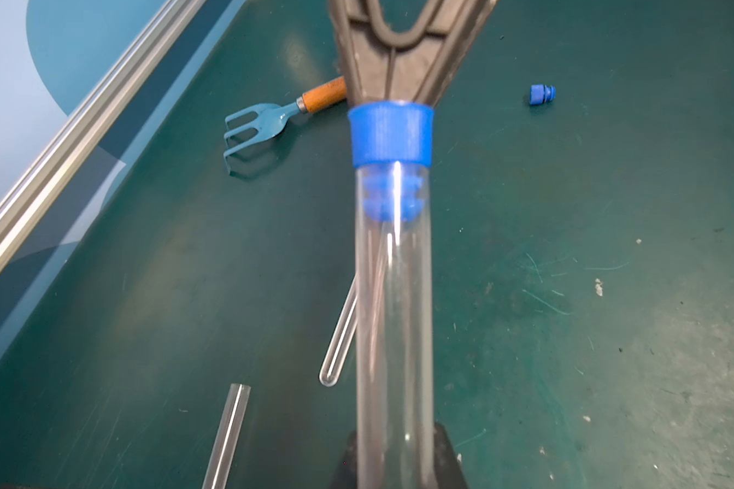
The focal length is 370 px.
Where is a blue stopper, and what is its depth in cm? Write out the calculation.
Location: (379, 128)
Endpoints: (351, 135), (431, 133)
Apparent size = sqrt((431 - 351)^2 + (135 - 133)^2) = 80 px
Physical size ≈ 1.5 cm
Distance = focal length * physical size / apparent size = 370 * 1.5 / 80 = 6.9 cm
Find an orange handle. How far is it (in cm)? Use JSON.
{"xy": [328, 94], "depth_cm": 41.2}
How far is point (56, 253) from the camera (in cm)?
43.3
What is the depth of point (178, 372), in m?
0.309
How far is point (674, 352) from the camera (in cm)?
21.2
